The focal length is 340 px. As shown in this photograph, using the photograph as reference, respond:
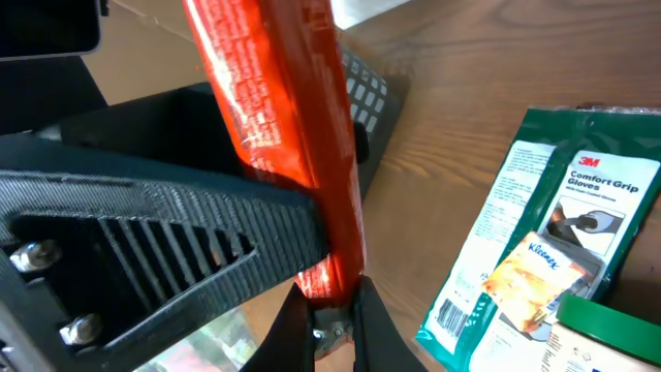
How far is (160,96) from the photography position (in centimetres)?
13.0

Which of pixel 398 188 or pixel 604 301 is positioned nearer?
pixel 604 301

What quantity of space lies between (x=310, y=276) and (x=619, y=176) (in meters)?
0.327

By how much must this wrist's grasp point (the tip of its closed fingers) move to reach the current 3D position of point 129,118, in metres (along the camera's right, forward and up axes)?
(-0.068, 0.020, 0.058)

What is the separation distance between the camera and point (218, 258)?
0.073 m

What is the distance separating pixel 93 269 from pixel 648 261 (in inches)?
14.14

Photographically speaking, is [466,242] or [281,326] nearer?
[281,326]

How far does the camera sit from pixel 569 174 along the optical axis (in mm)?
315

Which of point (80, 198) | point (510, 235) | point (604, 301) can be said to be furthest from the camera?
point (510, 235)

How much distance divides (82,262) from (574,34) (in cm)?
47.8

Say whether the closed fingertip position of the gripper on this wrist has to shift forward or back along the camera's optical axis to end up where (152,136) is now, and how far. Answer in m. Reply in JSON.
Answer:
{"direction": "forward", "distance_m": 0.029}

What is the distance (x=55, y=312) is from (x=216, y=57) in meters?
0.071

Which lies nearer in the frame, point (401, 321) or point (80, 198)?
point (80, 198)

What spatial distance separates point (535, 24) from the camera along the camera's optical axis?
1.358ft

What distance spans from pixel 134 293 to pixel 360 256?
57 millimetres

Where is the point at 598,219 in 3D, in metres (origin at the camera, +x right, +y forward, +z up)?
(0.233, 0.284, -0.030)

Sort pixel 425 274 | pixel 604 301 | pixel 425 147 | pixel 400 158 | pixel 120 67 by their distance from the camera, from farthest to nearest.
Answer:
pixel 120 67, pixel 400 158, pixel 425 147, pixel 425 274, pixel 604 301

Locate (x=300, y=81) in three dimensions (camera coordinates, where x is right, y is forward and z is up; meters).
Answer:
(-0.005, 0.063, 0.019)

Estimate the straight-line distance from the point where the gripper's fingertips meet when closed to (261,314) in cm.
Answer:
74.2

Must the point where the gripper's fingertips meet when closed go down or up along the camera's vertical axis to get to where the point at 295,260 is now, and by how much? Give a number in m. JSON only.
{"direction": "up", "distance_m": 0.019}

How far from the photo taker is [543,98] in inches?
14.72

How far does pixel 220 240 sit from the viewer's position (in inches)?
2.79

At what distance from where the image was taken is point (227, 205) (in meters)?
0.066

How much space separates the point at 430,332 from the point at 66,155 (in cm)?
40.0

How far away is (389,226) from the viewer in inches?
20.19

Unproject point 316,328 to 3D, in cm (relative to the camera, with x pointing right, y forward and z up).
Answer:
(-0.3, 8.3, -3.6)

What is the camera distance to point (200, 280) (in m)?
0.075
